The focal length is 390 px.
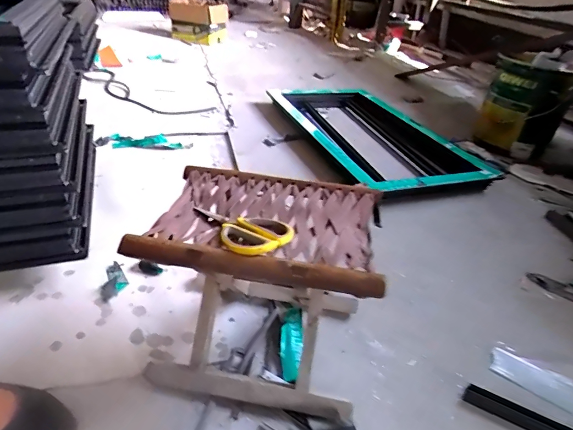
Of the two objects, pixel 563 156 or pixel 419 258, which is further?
pixel 563 156

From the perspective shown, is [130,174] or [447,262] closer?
[447,262]

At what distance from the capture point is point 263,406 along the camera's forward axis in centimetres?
58.3

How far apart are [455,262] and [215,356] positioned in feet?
1.811

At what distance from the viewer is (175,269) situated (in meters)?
0.811

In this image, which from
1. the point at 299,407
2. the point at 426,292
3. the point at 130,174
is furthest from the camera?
the point at 130,174

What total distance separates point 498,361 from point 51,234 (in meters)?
0.824

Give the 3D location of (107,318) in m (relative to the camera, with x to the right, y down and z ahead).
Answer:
(-0.316, 0.183, 0.689)

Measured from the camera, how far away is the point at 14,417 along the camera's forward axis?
1.705 feet

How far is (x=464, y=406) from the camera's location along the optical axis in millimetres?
617

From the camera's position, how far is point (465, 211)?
104.3 cm

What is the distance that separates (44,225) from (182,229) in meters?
0.335

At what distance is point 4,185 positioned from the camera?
65.4 cm

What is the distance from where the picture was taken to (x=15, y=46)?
0.553 m

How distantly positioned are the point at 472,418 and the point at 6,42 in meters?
0.880

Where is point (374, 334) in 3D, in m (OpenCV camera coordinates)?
(0.160, 0.216, 0.708)

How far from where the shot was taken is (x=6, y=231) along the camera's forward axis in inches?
26.42

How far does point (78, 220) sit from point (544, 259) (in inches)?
40.32

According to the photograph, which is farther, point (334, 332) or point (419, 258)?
point (419, 258)

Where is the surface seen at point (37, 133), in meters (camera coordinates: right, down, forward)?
(-0.413, -0.135, 0.646)

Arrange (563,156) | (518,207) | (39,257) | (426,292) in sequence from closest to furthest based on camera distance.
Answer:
(39,257) < (426,292) < (518,207) < (563,156)

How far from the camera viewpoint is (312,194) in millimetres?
601

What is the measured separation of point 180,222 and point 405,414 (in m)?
0.435
